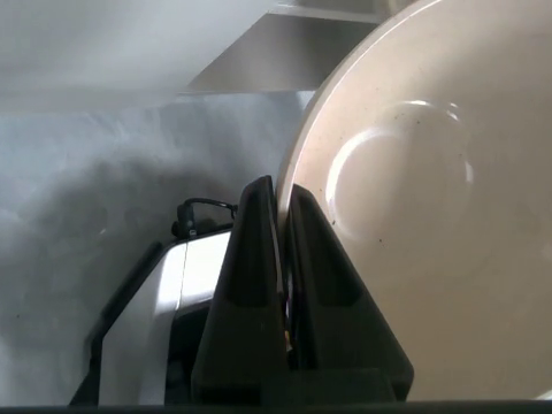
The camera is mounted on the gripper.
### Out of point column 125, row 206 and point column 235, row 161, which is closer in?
Point column 125, row 206

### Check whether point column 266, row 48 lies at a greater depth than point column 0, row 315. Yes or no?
Yes

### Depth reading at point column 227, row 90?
0.666 m

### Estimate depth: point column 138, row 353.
0.474 m

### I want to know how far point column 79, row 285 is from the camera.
0.640 m

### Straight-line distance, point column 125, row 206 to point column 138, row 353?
0.300 m

